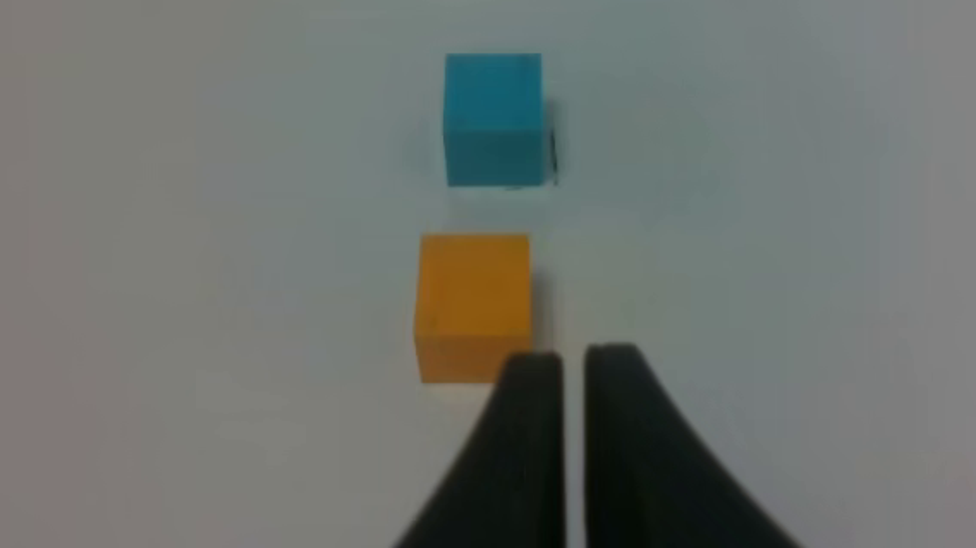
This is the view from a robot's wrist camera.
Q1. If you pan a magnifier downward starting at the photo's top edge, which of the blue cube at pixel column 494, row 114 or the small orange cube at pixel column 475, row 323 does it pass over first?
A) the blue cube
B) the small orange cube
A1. A

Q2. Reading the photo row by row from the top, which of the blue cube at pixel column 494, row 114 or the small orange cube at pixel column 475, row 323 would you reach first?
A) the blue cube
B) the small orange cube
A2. A

